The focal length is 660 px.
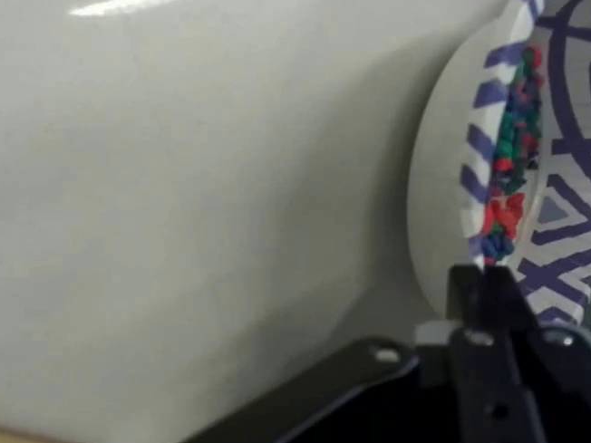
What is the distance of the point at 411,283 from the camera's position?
230mm

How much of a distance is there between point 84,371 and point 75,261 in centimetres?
2.5

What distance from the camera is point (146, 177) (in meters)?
0.15

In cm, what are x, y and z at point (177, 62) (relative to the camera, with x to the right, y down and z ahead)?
(-2.6, -3.5, 15.1)

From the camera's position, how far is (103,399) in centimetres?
15.4

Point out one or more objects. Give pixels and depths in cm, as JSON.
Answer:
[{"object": "patterned bowl", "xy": [584, 148], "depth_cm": 25.9}]

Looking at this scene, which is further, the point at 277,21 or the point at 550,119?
the point at 550,119

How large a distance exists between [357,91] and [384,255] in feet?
0.18

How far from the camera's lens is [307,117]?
0.18 m

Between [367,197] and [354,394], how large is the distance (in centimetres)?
10.5

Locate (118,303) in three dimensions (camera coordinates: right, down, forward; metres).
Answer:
(-0.039, 0.018, 0.152)

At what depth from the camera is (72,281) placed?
144mm

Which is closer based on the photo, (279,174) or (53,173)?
(53,173)

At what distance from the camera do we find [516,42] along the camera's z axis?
0.552 ft

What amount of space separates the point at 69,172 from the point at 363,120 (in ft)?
0.29

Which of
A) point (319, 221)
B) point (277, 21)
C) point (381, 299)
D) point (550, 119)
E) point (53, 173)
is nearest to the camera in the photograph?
point (53, 173)

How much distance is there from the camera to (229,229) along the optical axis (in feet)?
0.56

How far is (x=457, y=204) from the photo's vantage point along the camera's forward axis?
0.560ft
